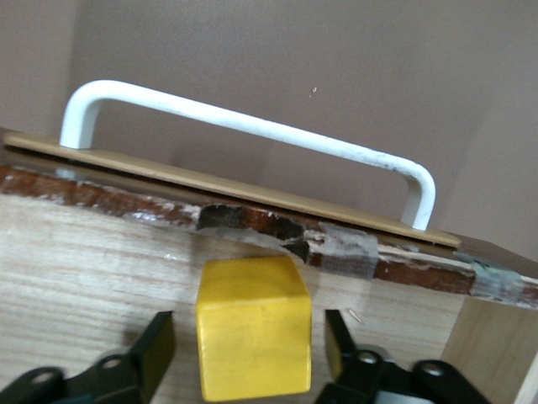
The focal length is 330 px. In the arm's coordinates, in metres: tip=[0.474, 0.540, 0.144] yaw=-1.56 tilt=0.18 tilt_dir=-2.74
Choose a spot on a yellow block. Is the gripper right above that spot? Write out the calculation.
Yellow block: at (254, 327)
Where the gripper would land: (249, 321)
Error right in the picture ≈ 0.002 m
Error up in the picture ≈ 0.015 m
Picture right, in the arm's axes = (cos(yaw), sin(yaw)) = (cos(-1.56), sin(-1.56)) = (0.011, -1.000)
Picture up, in the arm's axes = (-sin(yaw), cos(yaw)) = (1.000, 0.011)
Move = error right × picture right + error up × picture up = 0.002 × (0.011, -1.000) + 0.015 × (1.000, 0.011) = (0.015, -0.002) m
Target = tip + move = (0.474, 0.540) + (0.015, -0.002) = (0.489, 0.538) m
Length of the move = √(0.015² + (-0.002)²) = 0.015 m
Lined up (within 0.02 m)? 0.015 < 0.02, so yes
